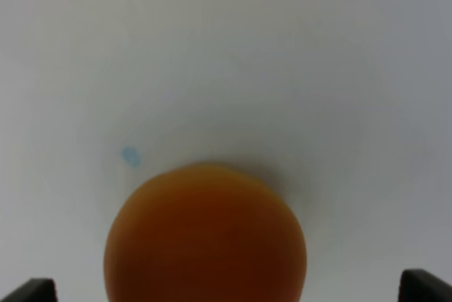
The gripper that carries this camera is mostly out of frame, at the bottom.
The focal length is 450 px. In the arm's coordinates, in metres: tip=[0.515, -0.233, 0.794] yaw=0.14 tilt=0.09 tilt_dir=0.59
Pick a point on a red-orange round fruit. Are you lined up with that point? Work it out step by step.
Red-orange round fruit: at (204, 258)
Where the gripper would land: (227, 286)
Error right in the image: about -0.006 m
Error up in the image: about 0.007 m
Image right, in the arm's axes = (cos(yaw), sin(yaw)) = (cos(0.14), sin(0.14)) = (0.990, 0.140)
Image up, in the arm's axes = (-sin(yaw), cos(yaw)) = (-0.140, 0.990)
Move = error right * image right + error up * image up = -0.006 * (0.990, 0.140) + 0.007 * (-0.140, 0.990) = (-0.007, 0.006) m
New position = tip + move = (0.515, -0.233) + (-0.007, 0.006) = (0.508, -0.227) m
Distance to move = sqrt((-0.007)^2 + 0.006^2) = 0.009 m
Lined up (within 0.02 m)? 0.009 < 0.02, so yes
